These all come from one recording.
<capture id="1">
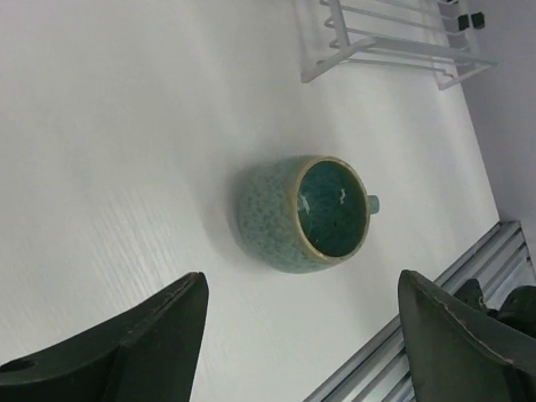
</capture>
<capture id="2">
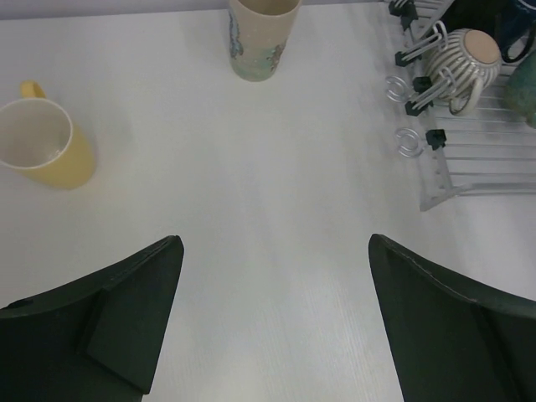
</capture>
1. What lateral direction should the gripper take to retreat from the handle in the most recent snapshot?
Right.
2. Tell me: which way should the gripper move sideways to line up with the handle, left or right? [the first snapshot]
Right.
